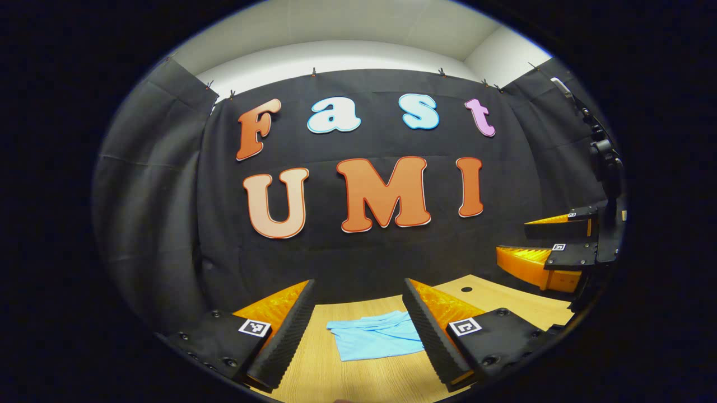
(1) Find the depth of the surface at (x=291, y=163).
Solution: 69.7 centimetres
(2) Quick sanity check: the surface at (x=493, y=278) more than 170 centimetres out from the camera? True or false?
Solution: false
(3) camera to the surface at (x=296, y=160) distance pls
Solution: 69.6 centimetres
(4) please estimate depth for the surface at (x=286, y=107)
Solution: 70.0 centimetres
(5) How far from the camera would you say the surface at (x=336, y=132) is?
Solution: 69.1 centimetres
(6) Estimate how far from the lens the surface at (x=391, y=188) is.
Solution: 67.8 centimetres
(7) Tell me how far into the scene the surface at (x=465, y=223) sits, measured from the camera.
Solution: 68.7 centimetres
